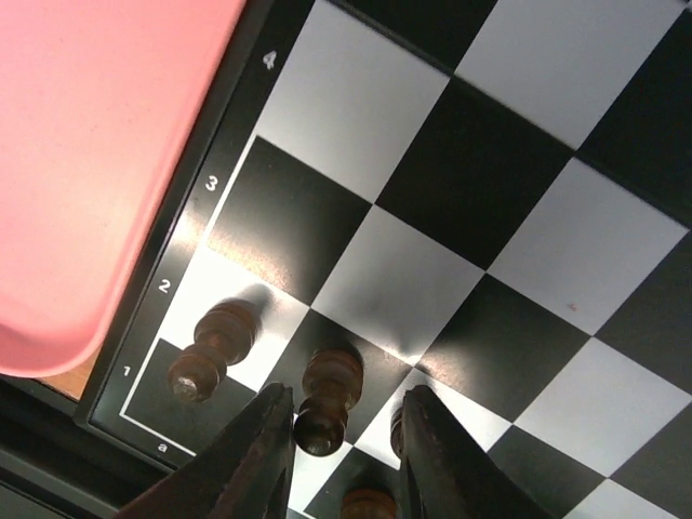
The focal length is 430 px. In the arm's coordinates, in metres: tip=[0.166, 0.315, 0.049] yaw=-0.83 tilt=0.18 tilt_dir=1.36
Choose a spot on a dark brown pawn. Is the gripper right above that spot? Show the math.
Dark brown pawn: at (332, 377)
Where the gripper would land: (351, 406)
Error right in the picture ~ -0.006 m
Error up in the picture ~ 0.001 m
Picture right, in the arm's axes = (cos(yaw), sin(yaw)) = (cos(-0.83), sin(-0.83)) = (0.675, -0.738)
Picture up, in the arm's axes = (-sin(yaw), cos(yaw)) = (0.738, 0.675)
Move = error right * picture right + error up * picture up = -0.006 * (0.675, -0.738) + 0.001 * (0.738, 0.675) = (-0.003, 0.005) m
Goal = tip + move = (0.166, 0.315) + (-0.003, 0.005) = (0.163, 0.320) m
Length of the move = sqrt((-0.003)**2 + 0.005**2) = 0.006 m
Lined up (within 0.02 m)? 0.006 < 0.02, so yes
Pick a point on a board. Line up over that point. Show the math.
Board: at (446, 188)
Where the gripper would land: (351, 406)
Error right in the picture ~ 0.020 m
Error up in the picture ~ 0.047 m
Picture right, in the arm's axes = (cos(yaw), sin(yaw)) = (cos(-0.83), sin(-0.83)) = (0.675, -0.738)
Picture up, in the arm's axes = (-sin(yaw), cos(yaw)) = (0.738, 0.675)
Move = error right * picture right + error up * picture up = 0.020 * (0.675, -0.738) + 0.047 * (0.738, 0.675) = (0.048, 0.017) m
Goal = tip + move = (0.166, 0.315) + (0.048, 0.017) = (0.214, 0.332) m
Length of the move = sqrt(0.048**2 + 0.017**2) = 0.051 m
Lined up already (within 0.02 m)? 0.051 >= 0.02, so no
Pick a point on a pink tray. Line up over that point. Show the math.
Pink tray: at (104, 78)
Where the gripper would land: (351, 406)
Error right in the picture ~ -0.068 m
Error up in the picture ~ 0.073 m
Picture right, in the arm's axes = (cos(yaw), sin(yaw)) = (cos(-0.83), sin(-0.83)) = (0.675, -0.738)
Picture up, in the arm's axes = (-sin(yaw), cos(yaw)) = (0.738, 0.675)
Move = error right * picture right + error up * picture up = -0.068 * (0.675, -0.738) + 0.073 * (0.738, 0.675) = (0.008, 0.099) m
Goal = tip + move = (0.166, 0.315) + (0.008, 0.099) = (0.174, 0.414) m
Length of the move = sqrt(0.008**2 + 0.099**2) = 0.099 m
Lined up already (within 0.02 m)? 0.099 >= 0.02, so no
